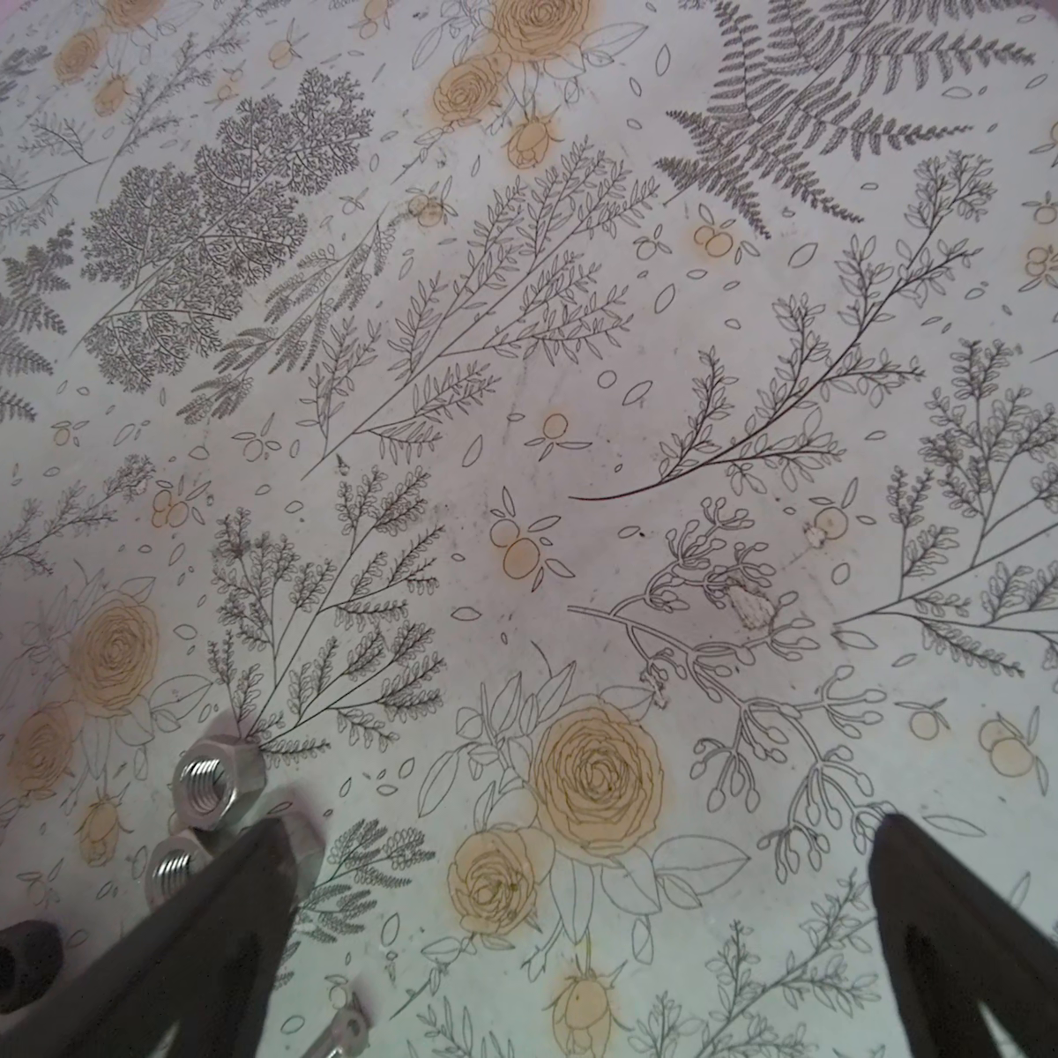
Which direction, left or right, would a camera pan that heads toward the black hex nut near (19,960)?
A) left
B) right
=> A
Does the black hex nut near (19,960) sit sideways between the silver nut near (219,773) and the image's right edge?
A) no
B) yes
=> A
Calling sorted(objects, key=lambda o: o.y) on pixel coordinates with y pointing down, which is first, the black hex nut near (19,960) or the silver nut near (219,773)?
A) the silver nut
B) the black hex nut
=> A
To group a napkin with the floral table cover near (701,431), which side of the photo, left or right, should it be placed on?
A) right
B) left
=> A
